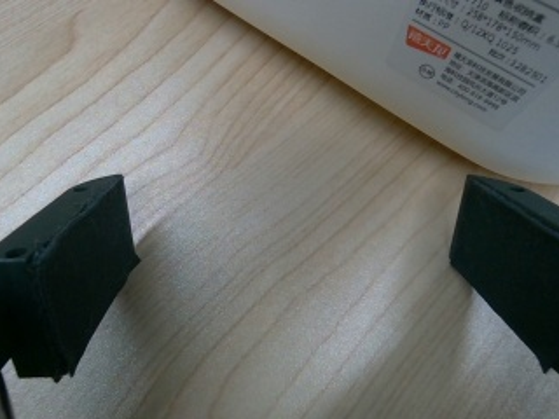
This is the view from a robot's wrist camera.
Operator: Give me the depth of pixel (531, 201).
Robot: 7.4 centimetres
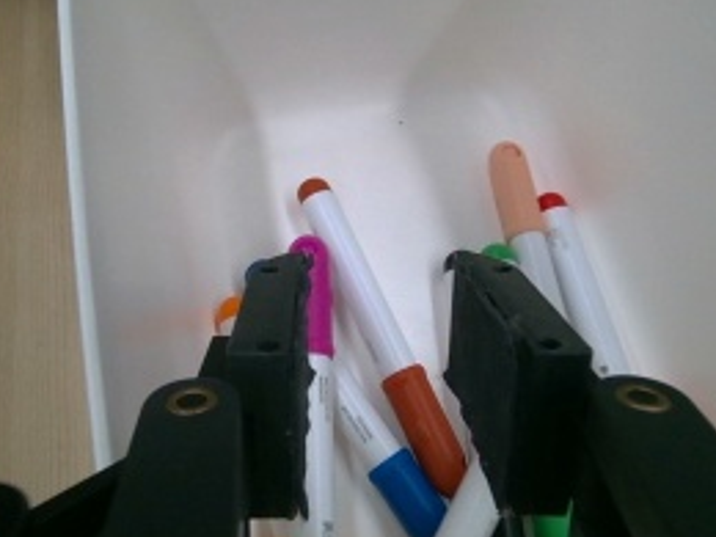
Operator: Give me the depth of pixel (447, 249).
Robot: 25.9 centimetres
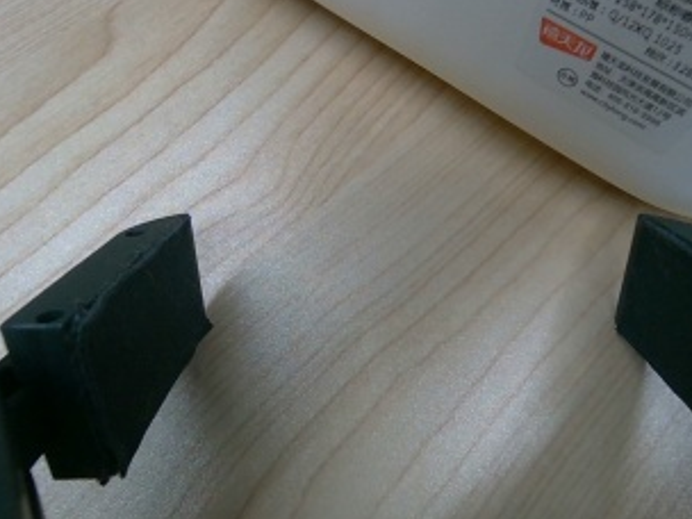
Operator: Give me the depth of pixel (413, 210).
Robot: 10.8 centimetres
